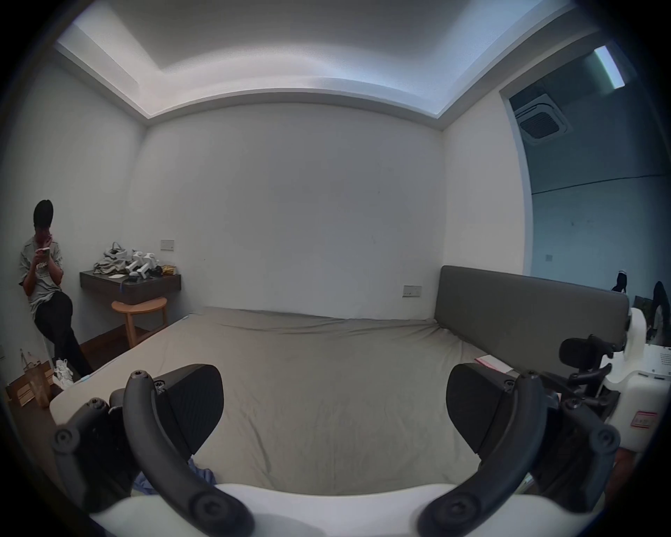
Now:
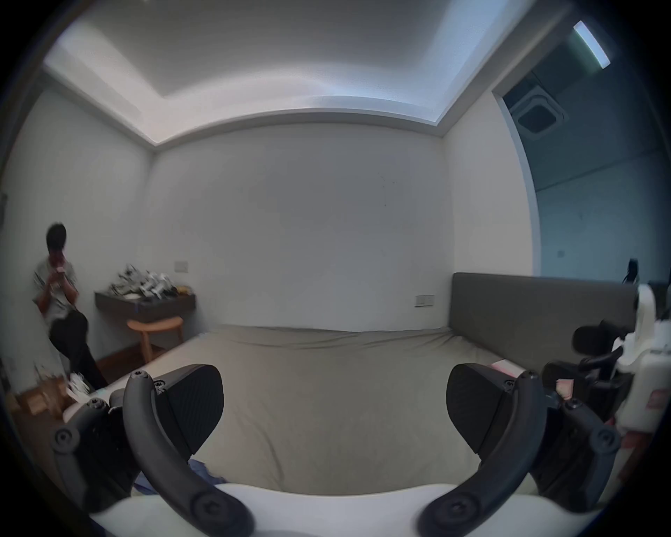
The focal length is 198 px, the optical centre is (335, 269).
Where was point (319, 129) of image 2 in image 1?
[318, 112]
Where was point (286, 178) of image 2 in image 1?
[280, 159]
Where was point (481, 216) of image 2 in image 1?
[475, 212]
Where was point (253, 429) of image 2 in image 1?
[238, 417]
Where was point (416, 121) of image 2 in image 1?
[418, 112]
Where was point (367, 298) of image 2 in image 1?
[355, 284]
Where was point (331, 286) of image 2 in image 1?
[320, 270]
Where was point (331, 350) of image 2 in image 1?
[317, 335]
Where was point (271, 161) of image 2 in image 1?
[266, 140]
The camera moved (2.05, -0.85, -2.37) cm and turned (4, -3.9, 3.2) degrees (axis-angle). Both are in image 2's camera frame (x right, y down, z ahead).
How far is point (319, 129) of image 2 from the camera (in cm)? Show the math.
In image 1: (318, 112)
Lens distortion: too large to triangulate
Depth by eye ≈ 150.3 cm
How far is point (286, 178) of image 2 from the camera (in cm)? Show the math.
In image 1: (280, 159)
Lens distortion: too large to triangulate
Depth by eye ≈ 149.8 cm
